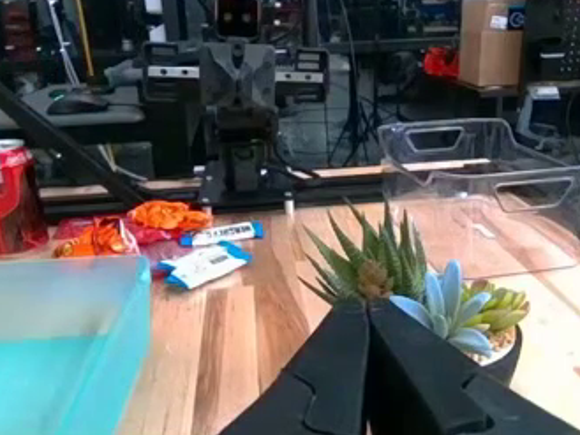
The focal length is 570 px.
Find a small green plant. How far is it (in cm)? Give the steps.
Position in the image: (378, 270)
Edge pixels: (322, 255), (424, 250)
Size in the image = sqrt((424 - 322)^2 + (255 - 250)^2) = 102 px
Actual size: about 6.6 cm
Depth = focal length * actual size / size in the image = 570 * 6.6 / 102 = 36.9 cm
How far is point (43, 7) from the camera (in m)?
3.33
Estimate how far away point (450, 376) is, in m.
0.07
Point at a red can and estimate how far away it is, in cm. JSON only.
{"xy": [0, 162], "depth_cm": 59.5}
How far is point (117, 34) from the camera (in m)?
3.41
